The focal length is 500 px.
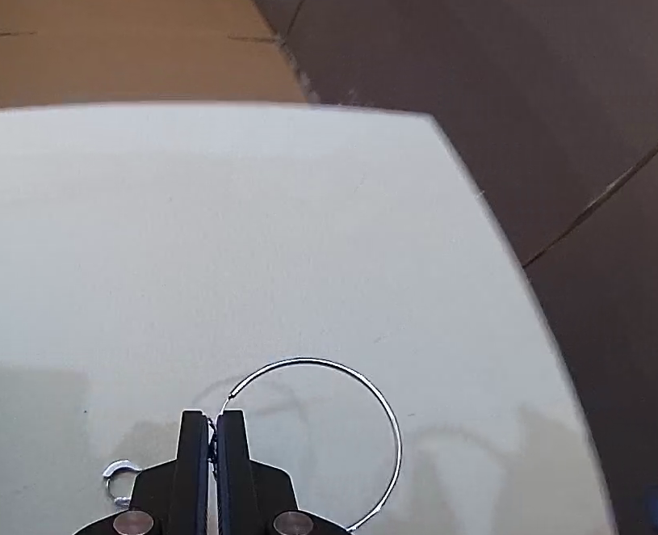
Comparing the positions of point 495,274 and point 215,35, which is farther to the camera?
point 215,35

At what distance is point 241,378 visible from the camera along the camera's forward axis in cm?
15.5

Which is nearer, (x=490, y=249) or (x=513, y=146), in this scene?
(x=490, y=249)

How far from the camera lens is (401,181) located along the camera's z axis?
0.796 ft

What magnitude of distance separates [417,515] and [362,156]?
162mm

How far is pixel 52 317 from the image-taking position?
13.6cm

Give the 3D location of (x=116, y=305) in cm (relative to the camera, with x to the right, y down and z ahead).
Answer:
(-6.7, 1.2, 14.8)

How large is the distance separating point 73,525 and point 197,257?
99mm

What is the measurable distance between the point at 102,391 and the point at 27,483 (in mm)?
36

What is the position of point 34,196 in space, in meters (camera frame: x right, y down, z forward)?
(-0.103, -0.027, 0.153)

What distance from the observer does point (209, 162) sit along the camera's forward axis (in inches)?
7.72

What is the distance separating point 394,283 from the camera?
205 millimetres

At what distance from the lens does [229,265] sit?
17.5 centimetres

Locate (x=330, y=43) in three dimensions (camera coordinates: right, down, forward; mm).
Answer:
(22, -445, 928)

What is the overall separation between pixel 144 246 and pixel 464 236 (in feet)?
0.502

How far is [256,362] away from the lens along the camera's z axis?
0.160m

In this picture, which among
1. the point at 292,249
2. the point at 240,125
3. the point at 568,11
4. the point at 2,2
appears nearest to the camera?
the point at 292,249

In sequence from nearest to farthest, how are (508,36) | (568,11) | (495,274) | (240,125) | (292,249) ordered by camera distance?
(292,249), (240,125), (495,274), (568,11), (508,36)

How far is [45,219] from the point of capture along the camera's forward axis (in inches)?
5.93

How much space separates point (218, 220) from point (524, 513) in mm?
171

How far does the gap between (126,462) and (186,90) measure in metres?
0.863

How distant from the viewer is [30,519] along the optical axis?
0.339ft

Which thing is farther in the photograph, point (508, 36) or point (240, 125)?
point (508, 36)
